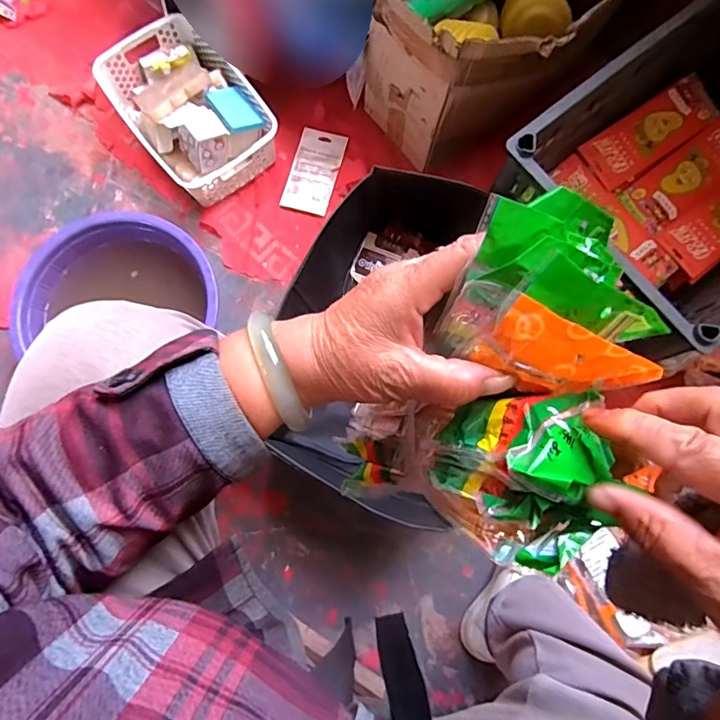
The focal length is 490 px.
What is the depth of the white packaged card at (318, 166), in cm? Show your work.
Edges: (326, 132), (301, 212)
Actual size ≈ 14.9 cm
Apparent size = √((326 − 301)² + (212 − 132)²) = 84 px
Distance from the camera = focal length × actual size / apparent size = 490 × 14.9 / 84 = 86.9 cm
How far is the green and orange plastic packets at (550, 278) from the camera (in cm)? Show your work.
Edges: (434, 329), (668, 329)
Actual size ≈ 11.2 cm
Apparent size = 668 − 434 = 234 px
Distance from the camera = focal length × actual size / apparent size = 490 × 11.2 / 234 = 23.5 cm
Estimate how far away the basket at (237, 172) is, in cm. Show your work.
Edges: (131, 33), (248, 183)
Actual size ≈ 32.8 cm
Apparent size = √((248 − 131)² + (183 − 33)²) = 190 px
Distance from the camera = focal length × actual size / apparent size = 490 × 32.8 / 190 = 84.6 cm
